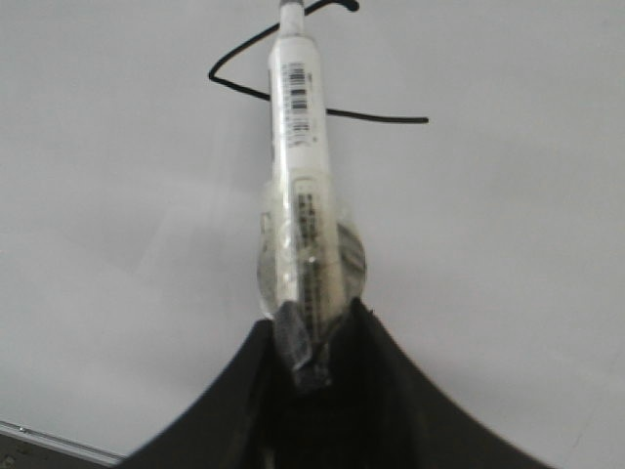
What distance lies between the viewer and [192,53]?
18.1 centimetres

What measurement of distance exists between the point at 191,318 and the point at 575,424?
0.669 ft

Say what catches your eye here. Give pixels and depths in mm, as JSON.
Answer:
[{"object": "white marker", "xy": [298, 128], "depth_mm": 106}]

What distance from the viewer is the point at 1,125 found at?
0.219 m

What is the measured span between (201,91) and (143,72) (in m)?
0.024

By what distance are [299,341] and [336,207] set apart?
109 millimetres

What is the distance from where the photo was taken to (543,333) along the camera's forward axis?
216mm

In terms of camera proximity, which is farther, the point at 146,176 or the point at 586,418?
the point at 586,418

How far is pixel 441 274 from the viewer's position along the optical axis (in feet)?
0.691

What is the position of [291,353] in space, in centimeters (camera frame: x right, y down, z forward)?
(-0.5, 2.7, 9.8)

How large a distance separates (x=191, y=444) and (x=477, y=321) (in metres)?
0.177

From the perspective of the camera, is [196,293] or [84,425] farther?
[84,425]

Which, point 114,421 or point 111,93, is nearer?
point 111,93

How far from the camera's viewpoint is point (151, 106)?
0.196 meters

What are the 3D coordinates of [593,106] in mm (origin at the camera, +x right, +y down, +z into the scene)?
(94, -39, 163)

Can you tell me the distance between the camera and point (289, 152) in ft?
0.345

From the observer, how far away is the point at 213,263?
0.774ft

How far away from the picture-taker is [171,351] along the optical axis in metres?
0.279
